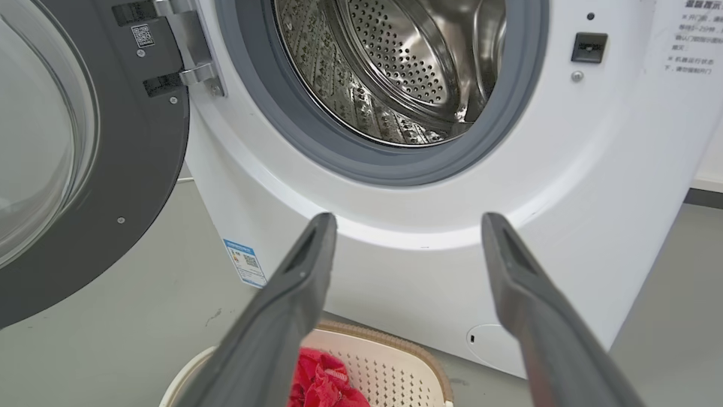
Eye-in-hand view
(1) Checking: how far is the open steel drum at pixel (390,49) from my camera right now (inches)?
Solution: 29.3
(2) Guess how far pixel (278,224) is from the lens. Answer in inches.
Solution: 22.3
(3) how far is it the open steel drum at pixel (390,49) to pixel (475,294)
Answer in inches.
Solution: 20.4
(4) Which of these two is further from the camera: pixel (620,314), pixel (655,358)?
Solution: pixel (655,358)
(5) the camera and pixel (287,212) more than 42 in apart? (Y/N)
Solution: N
